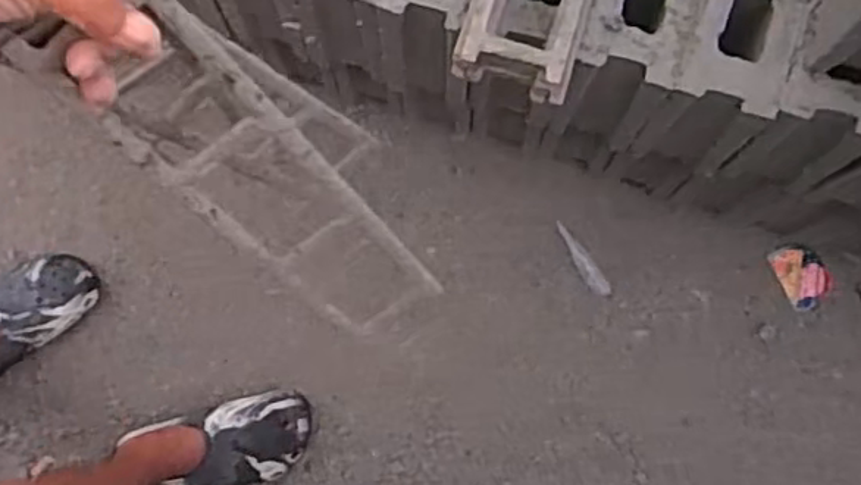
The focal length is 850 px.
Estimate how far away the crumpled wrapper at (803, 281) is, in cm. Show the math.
Endpoints: (777, 247), (814, 307)
Actual size ≈ 10.0 cm
Size in pixels = √((814 - 777)² + (307 - 247)²) = 70 px
Distance from the camera = focal length × actual size / size in pixels = 850 × 10.0 / 70 = 121.4 cm
